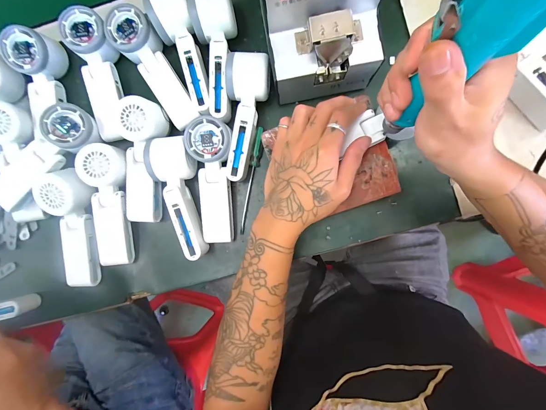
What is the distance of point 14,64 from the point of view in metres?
0.36

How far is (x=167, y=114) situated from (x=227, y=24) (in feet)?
0.47

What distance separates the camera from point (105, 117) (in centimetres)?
37.5

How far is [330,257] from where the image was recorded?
0.62 metres

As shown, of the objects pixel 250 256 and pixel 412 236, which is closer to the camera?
pixel 250 256

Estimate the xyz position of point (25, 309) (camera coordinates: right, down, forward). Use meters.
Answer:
(-0.348, 0.146, 0.373)

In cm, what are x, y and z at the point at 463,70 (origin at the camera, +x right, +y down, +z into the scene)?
(11.7, -8.2, 16.4)

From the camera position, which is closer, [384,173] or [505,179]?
[505,179]

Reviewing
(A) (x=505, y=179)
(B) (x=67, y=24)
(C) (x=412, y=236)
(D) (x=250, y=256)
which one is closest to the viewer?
(A) (x=505, y=179)

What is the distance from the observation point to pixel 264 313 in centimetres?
30.9

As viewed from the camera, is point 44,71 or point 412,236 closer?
point 44,71

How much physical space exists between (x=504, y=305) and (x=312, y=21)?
1.04 meters

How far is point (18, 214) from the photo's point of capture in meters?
0.38

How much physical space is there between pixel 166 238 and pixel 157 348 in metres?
0.31

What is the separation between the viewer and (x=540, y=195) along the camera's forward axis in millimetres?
242

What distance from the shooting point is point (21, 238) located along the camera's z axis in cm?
40.1

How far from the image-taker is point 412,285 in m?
0.50

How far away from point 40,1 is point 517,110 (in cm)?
157.9

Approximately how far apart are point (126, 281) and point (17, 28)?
0.37 metres

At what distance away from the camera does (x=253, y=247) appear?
30.9cm

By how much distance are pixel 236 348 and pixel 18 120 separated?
42.2cm

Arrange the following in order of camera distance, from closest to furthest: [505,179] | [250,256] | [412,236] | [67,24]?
[505,179] → [250,256] → [67,24] → [412,236]

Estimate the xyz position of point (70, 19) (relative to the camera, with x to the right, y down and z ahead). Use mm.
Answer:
(-268, -245, 349)
